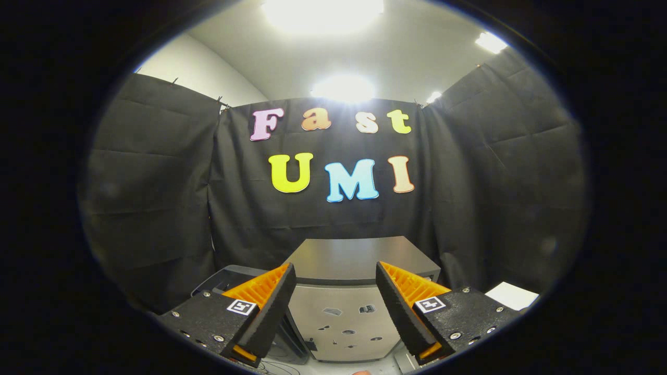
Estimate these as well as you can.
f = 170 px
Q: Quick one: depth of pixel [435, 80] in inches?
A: approx. 64.9 inches
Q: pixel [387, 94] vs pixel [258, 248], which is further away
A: pixel [387, 94]
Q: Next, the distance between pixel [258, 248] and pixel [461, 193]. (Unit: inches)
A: approx. 50.2 inches
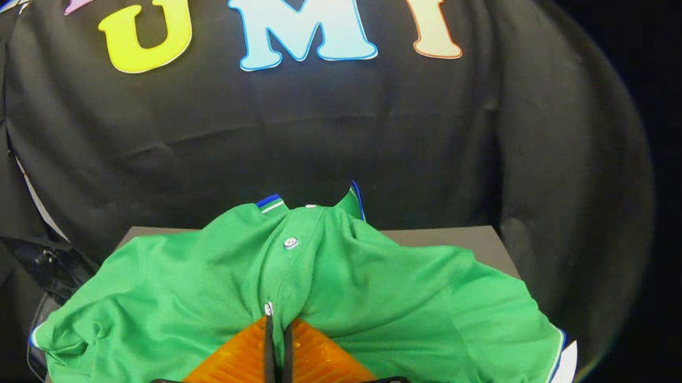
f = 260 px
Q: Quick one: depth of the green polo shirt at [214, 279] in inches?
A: approx. 5.6 inches
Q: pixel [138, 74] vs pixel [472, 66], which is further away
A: pixel [472, 66]
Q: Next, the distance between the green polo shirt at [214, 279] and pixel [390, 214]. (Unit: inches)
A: approx. 29.6 inches
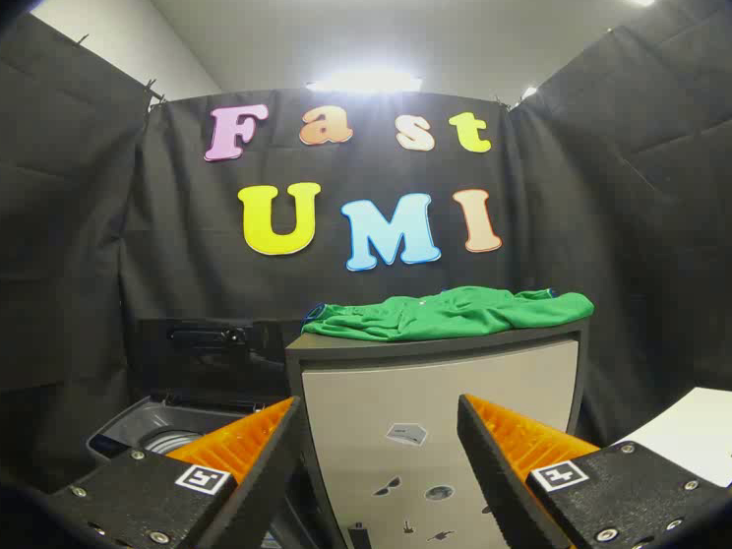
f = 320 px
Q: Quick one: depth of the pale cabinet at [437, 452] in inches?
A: approx. 14.7 inches
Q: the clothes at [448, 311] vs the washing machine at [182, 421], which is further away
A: the washing machine
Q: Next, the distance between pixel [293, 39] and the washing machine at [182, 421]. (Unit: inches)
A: approx. 111.7 inches
